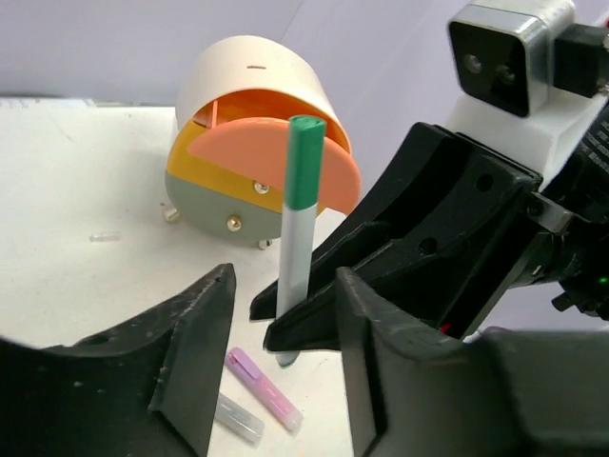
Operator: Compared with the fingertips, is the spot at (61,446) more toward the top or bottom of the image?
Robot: Bottom
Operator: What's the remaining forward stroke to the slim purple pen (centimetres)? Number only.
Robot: 8
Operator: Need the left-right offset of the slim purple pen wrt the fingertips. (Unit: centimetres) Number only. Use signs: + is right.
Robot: -7
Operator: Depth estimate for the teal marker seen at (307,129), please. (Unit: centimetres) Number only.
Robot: 12
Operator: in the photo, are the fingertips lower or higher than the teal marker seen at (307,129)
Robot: Lower
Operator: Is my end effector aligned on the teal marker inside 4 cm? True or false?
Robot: False
